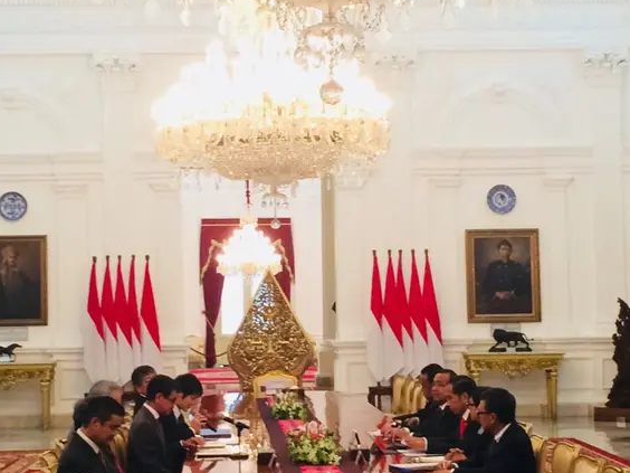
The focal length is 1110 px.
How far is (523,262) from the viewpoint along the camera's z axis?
14.8 metres

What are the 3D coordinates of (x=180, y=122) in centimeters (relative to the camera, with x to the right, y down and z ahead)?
(-108, -91, 894)

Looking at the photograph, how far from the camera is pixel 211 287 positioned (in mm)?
23663

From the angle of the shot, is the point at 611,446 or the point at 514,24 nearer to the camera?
the point at 611,446

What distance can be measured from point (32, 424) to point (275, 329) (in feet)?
17.9

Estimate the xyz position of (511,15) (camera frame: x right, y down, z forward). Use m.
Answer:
(2.62, -2.96, 14.92)

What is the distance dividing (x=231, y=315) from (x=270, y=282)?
1453cm

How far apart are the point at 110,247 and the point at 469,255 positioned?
4745 mm

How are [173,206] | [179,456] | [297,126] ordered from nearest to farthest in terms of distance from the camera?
[179,456] → [297,126] → [173,206]

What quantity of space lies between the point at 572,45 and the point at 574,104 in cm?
79

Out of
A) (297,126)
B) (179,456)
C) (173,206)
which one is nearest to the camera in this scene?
(179,456)

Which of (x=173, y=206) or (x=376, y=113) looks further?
(x=173, y=206)

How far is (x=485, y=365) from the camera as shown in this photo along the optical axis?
556 inches

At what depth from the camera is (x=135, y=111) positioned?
14.6 meters

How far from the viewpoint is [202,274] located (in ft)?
77.2

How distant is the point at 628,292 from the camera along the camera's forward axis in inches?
584

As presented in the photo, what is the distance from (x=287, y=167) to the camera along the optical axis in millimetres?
9040

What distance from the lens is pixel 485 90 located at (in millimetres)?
15051

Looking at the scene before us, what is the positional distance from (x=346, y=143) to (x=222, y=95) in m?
1.04

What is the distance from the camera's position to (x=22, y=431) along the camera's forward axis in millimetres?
14038

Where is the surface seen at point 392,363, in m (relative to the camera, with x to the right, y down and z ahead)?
(0.99, 1.63, 14.23)

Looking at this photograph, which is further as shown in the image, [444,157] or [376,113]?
[444,157]

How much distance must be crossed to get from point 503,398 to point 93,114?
9.90m
